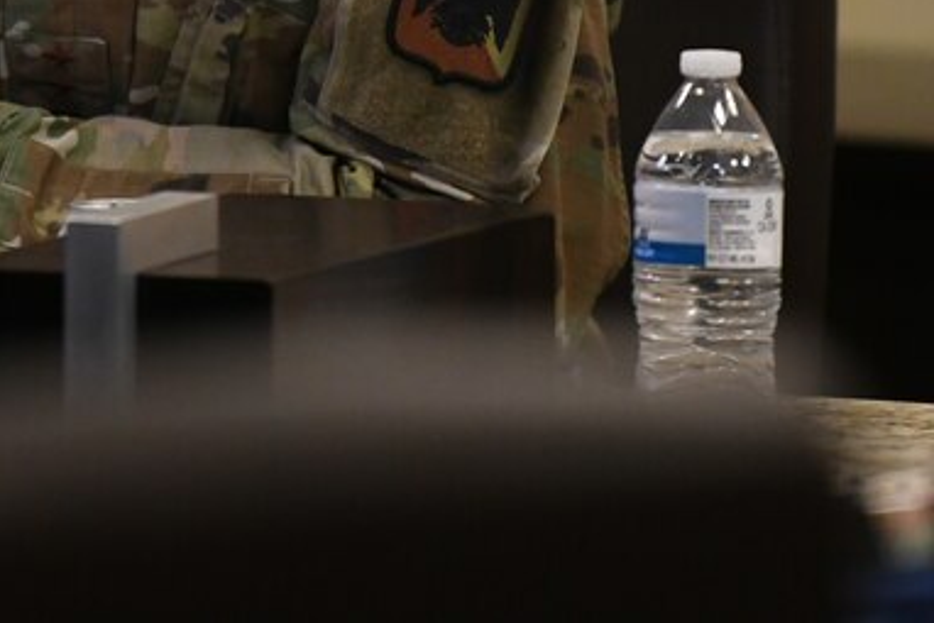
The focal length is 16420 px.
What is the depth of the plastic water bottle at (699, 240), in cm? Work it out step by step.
Edges: (707, 48), (707, 384)
Physical size ≈ 13.7 cm
Size in the image = 384 - 48 = 336 px
Depth = focal length · physical size / size in the image = 16420 · 13.7 / 336 = 669.5 cm
